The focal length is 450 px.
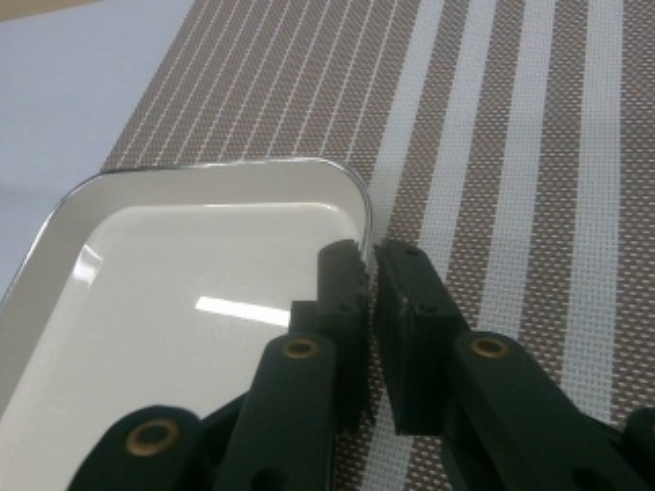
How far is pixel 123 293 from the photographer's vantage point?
185mm

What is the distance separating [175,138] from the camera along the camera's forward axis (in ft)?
0.731

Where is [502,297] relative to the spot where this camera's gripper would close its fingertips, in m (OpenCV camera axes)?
(0.042, 0.009, 0.018)

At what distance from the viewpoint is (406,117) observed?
0.175 meters

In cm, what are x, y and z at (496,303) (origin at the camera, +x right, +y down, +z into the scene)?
(4.9, 1.7, 13.0)

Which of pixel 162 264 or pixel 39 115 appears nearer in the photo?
pixel 162 264

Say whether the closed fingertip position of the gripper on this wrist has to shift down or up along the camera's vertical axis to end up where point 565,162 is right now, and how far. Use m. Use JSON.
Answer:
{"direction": "up", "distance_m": 0.033}

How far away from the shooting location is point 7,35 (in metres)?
0.375

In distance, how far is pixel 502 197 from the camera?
0.145 metres

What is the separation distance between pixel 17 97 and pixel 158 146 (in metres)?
0.170

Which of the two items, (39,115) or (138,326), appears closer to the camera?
(138,326)

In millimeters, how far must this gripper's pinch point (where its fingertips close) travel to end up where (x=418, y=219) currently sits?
48

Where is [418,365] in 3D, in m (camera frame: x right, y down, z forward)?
(0.016, 0.021, 0.077)

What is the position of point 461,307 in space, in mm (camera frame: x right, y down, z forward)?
(40, 19, 133)

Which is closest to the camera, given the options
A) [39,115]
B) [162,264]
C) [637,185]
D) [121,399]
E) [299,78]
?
[637,185]

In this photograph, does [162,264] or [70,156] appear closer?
[162,264]

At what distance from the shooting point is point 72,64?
0.306m

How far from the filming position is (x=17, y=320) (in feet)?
0.610

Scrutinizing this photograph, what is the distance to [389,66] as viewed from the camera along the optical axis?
0.192 meters

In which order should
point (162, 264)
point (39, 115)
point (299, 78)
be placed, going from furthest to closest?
point (39, 115) → point (299, 78) → point (162, 264)

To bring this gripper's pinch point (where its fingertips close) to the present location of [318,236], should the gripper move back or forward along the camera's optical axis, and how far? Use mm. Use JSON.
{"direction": "forward", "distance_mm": 52}

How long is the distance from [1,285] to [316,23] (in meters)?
0.205

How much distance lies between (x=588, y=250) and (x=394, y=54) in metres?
0.118

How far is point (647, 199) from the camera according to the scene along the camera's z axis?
129 millimetres

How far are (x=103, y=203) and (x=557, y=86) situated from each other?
0.642 feet

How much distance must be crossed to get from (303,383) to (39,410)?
0.159 meters

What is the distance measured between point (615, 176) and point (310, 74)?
0.135 m
